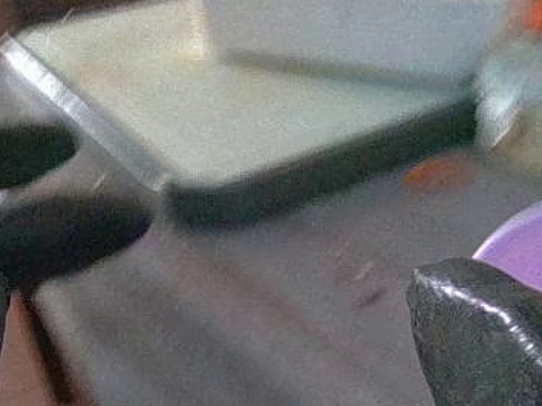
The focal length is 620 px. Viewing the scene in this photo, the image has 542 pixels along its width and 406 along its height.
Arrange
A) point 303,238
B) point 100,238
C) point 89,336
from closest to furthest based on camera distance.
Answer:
point 100,238 → point 89,336 → point 303,238

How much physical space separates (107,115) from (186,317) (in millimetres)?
185

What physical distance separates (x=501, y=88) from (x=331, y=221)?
0.381 feet

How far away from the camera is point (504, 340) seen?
0.075 metres

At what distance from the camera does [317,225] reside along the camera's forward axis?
0.931 feet

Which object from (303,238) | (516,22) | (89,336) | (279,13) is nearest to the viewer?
(89,336)

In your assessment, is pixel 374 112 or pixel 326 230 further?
pixel 374 112

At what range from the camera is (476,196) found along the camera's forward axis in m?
0.296

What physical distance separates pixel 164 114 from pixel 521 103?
7.47 inches

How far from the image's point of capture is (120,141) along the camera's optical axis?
351mm

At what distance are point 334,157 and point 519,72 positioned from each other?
10.5cm

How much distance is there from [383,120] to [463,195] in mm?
58

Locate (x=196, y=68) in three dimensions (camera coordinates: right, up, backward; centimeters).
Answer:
(-5.3, 9.3, -44.1)

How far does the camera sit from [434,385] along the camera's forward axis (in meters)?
0.093

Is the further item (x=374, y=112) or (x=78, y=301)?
(x=374, y=112)

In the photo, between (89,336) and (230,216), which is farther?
(230,216)

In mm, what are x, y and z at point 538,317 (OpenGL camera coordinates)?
(31, -14, -75)

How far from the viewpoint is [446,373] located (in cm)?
8.9

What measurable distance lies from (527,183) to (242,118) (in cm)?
14.7

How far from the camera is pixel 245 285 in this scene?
249 mm

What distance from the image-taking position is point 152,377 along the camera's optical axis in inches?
8.17

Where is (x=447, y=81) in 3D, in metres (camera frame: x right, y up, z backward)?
(0.097, 0.066, -0.363)

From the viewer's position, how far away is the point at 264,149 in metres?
0.310
